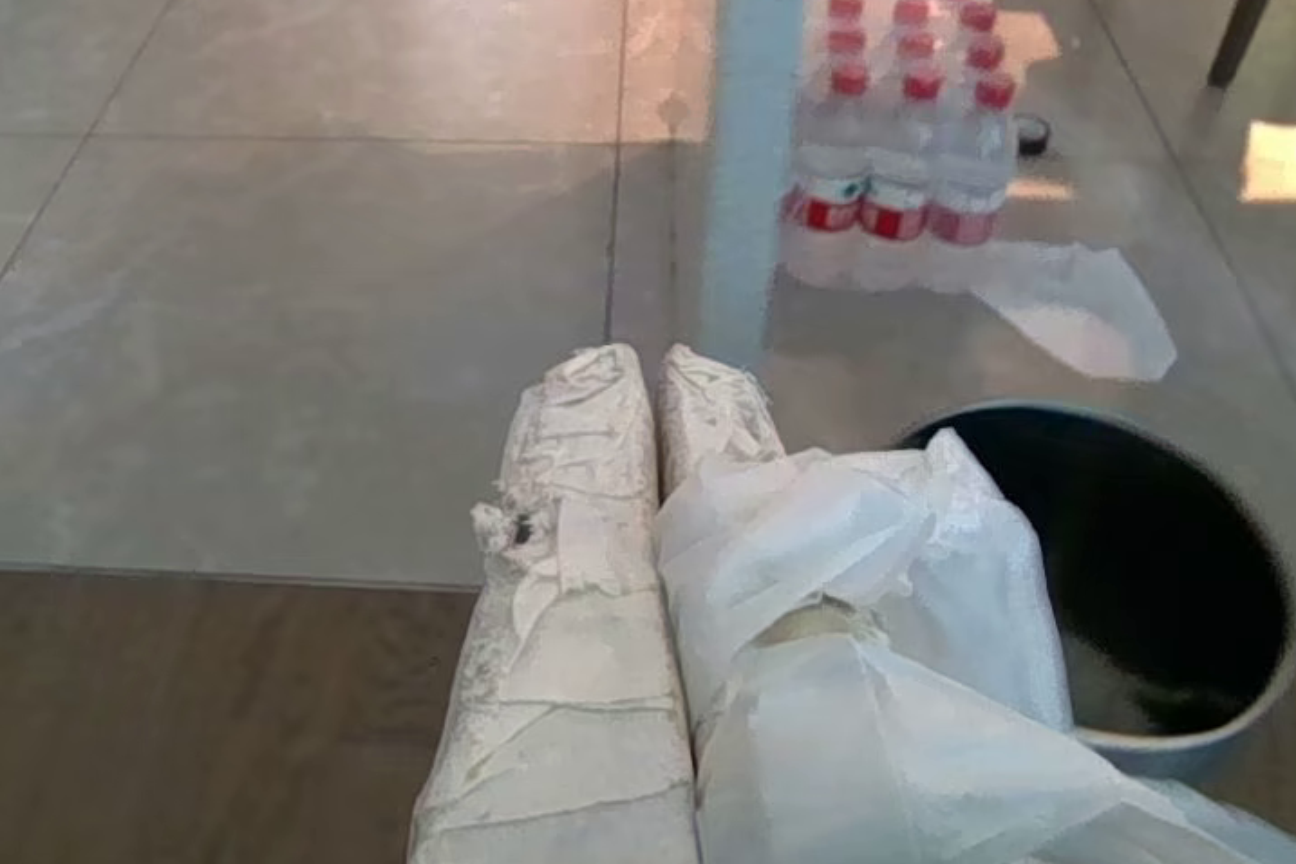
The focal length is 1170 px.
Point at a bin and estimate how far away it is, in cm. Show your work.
Position in the image: (1121, 575)
Edge pixels: (1025, 403), (1241, 734)
Span in pixels = √((1241 − 1025)² + (734 − 403)²) = 395 px
Actual span ≈ 19.5 cm
Distance from the camera = focal length × actual span / span in pixels = 1170 × 19.5 / 395 = 57.8 cm
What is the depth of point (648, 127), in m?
1.37
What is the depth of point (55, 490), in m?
1.00
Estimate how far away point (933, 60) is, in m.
1.07
